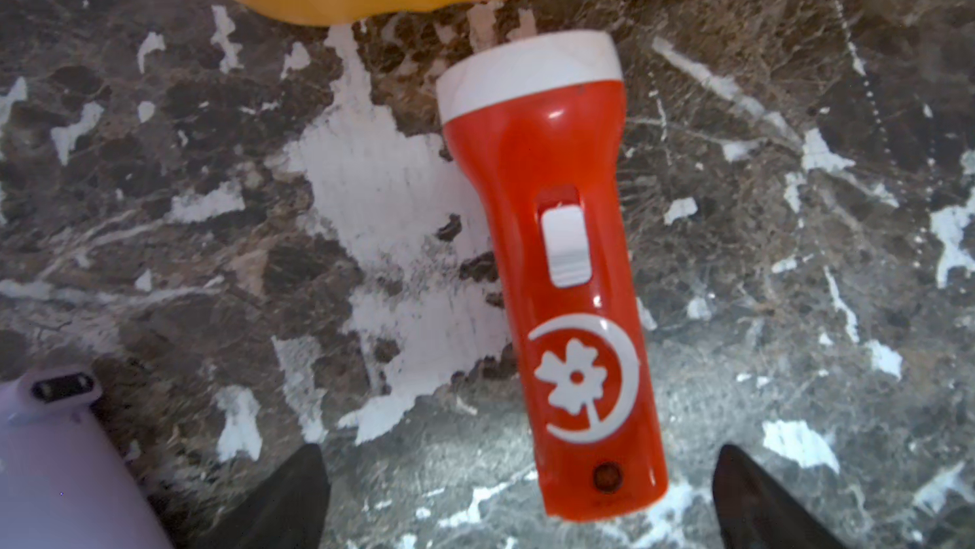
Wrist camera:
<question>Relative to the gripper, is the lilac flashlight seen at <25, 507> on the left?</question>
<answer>Yes</answer>
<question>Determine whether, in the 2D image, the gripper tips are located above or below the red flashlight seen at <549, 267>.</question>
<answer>Below</answer>
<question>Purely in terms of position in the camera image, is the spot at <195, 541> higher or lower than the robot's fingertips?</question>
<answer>Lower</answer>
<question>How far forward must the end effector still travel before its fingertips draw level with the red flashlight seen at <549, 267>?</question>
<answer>2.6 centimetres</answer>
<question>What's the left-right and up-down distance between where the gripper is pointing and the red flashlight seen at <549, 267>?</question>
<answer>Right 0.7 centimetres, up 3.1 centimetres</answer>
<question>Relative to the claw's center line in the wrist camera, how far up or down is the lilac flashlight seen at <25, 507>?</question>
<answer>Down 2.5 centimetres</answer>
